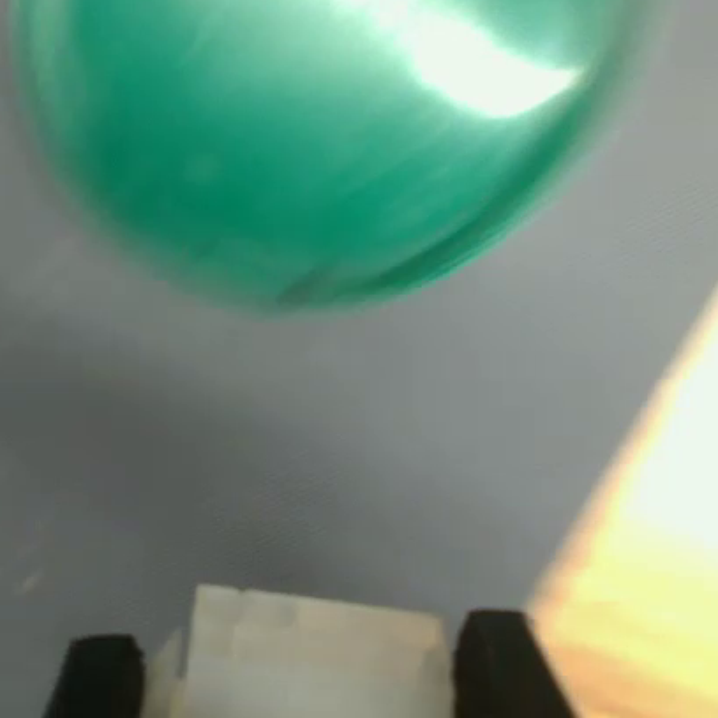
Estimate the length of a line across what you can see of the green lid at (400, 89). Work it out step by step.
True span ≈ 9.2 cm
Opposite edges: (29, 89), (607, 89)
Span in the image = 607 - 29 = 578 px
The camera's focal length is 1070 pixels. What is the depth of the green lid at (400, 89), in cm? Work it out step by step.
Depth = focal length * true span / span in the image = 1070 * 9.2 / 578 = 17.0 cm
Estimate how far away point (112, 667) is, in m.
0.10
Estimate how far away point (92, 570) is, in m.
0.19
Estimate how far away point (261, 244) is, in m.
0.17
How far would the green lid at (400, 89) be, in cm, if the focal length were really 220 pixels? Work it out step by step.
Depth = focal length * true span / span in the image = 220 * 9.2 / 578 = 3.5 cm
